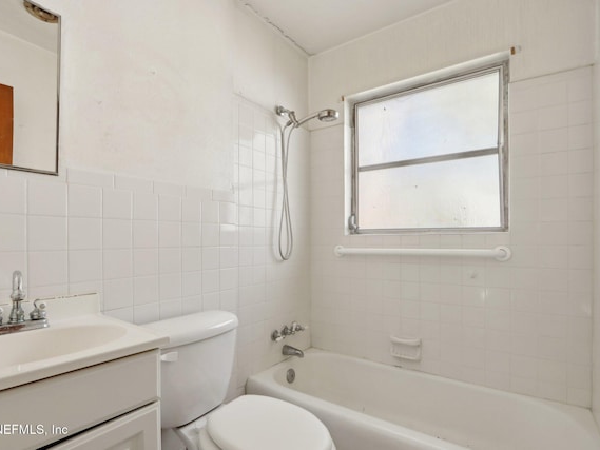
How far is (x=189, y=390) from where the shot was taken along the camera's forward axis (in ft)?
3.93

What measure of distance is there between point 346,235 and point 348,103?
883mm

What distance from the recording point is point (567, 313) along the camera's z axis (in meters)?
1.54

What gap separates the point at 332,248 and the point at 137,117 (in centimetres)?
139

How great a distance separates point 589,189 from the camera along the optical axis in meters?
1.49

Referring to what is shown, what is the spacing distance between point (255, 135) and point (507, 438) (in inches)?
76.4

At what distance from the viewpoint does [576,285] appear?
1517mm

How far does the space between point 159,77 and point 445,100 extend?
5.04 ft

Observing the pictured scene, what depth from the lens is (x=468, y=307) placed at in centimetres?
176

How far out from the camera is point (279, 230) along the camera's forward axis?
202 cm

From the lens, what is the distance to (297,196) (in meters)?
2.20

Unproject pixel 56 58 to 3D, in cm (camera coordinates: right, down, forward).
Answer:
(-80, -54, 106)

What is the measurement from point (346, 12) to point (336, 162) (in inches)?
33.6

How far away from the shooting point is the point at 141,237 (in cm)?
128

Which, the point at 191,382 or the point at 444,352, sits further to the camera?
the point at 444,352

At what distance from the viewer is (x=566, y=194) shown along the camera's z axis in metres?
1.53

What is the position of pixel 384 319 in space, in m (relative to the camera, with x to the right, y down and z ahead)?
(0.50, 0.57, 2.00)

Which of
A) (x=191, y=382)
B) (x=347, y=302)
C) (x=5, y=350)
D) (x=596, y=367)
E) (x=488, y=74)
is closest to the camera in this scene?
(x=5, y=350)

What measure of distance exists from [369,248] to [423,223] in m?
0.34

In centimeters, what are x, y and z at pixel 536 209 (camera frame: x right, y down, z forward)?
(110, -7, 159)

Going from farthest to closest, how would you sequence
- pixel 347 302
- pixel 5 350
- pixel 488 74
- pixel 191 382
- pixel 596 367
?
pixel 347 302
pixel 488 74
pixel 596 367
pixel 191 382
pixel 5 350

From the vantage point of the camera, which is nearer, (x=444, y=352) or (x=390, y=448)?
(x=390, y=448)
